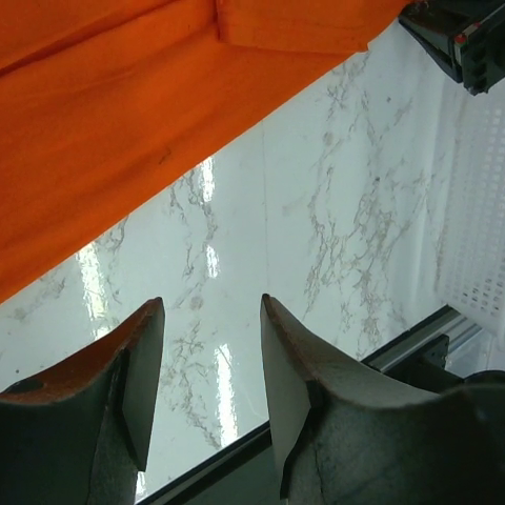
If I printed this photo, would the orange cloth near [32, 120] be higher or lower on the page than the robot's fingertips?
Higher
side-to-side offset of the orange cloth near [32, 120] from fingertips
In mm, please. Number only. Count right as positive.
-100
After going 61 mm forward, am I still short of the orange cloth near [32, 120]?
Yes
